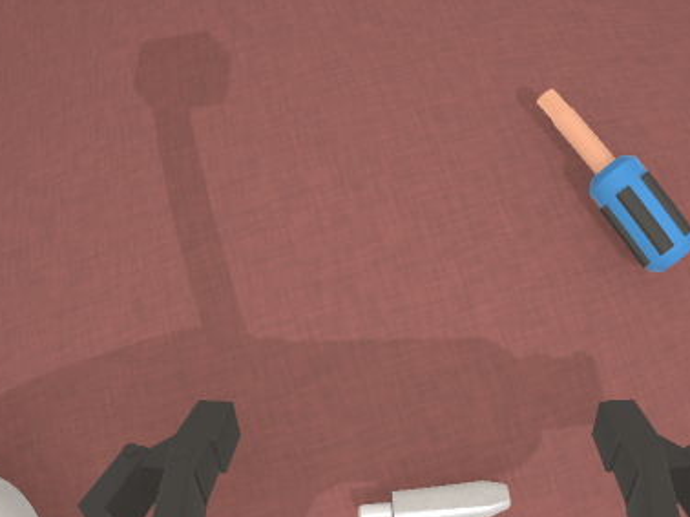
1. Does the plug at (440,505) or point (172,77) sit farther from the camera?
point (172,77)
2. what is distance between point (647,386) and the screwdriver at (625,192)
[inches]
2.7
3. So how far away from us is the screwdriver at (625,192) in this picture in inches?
6.2
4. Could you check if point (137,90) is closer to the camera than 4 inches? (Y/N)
N
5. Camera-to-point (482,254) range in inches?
7.0
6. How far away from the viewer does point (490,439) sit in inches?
6.4
